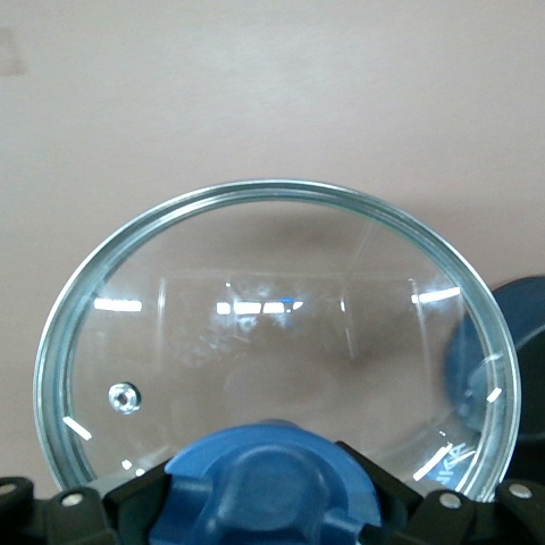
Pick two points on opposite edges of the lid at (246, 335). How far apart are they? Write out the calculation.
True span ≈ 17.5 cm
Opposite edges: (45, 329), (511, 343)
Apparent span = √((511 - 45)² + (343 - 329)²) = 466 px
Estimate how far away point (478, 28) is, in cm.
29.7
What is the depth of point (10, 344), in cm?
36.2
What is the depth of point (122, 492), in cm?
11.1
